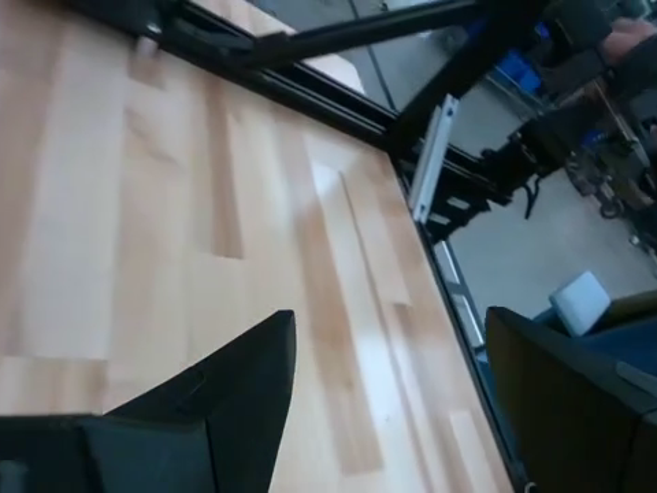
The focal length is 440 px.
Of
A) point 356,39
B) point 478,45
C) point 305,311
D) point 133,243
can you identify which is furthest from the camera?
point 478,45

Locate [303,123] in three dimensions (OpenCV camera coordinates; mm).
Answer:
(-28, -136, 497)

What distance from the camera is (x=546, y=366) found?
0.076 metres

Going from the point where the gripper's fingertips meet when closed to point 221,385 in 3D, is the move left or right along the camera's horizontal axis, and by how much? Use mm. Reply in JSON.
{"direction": "left", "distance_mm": 31}

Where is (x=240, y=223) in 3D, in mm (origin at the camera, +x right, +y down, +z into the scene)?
(-68, -17, 348)

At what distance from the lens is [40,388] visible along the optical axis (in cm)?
20.8

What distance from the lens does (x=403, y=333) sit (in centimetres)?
39.2

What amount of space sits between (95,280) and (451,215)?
56.9cm

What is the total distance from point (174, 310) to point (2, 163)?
5.03 inches

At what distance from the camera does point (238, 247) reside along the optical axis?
0.333 metres

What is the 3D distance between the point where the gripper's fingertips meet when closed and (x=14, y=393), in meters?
0.186

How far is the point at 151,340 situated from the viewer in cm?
25.2

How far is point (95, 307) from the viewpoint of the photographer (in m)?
0.244

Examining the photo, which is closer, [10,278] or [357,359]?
[10,278]

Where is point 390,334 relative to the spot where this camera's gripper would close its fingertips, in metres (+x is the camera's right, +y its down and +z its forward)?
(0.039, 0.056, 0.273)

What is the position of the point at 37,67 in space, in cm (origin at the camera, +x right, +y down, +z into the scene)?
(-20.3, -12.4, 31.6)

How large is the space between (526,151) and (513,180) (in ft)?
0.167

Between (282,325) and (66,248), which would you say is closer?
(282,325)

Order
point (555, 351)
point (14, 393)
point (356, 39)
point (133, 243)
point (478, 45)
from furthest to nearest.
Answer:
point (478, 45), point (356, 39), point (133, 243), point (14, 393), point (555, 351)

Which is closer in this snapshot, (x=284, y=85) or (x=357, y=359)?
(x=357, y=359)

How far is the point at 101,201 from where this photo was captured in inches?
11.22

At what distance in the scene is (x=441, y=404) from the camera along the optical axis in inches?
14.55

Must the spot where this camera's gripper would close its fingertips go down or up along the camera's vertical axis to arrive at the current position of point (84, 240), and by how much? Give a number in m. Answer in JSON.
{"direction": "up", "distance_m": 0.024}

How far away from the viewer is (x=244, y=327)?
0.967ft

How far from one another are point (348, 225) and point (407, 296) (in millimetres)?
90

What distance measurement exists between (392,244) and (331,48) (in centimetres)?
20.5

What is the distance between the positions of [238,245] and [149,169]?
0.274 feet
